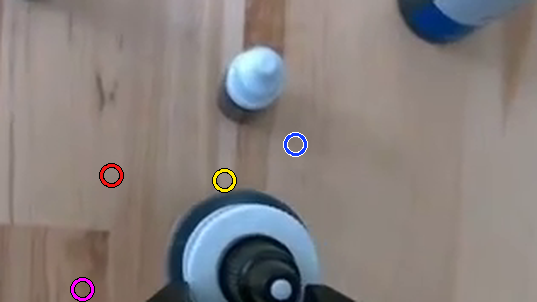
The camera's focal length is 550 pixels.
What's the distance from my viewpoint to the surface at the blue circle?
8.4 in
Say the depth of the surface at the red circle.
7.8 in
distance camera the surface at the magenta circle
7.5 in
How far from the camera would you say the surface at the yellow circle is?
8.1 in
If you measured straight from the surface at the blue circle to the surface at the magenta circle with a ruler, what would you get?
3.8 in
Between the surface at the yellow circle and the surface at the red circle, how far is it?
1.6 in
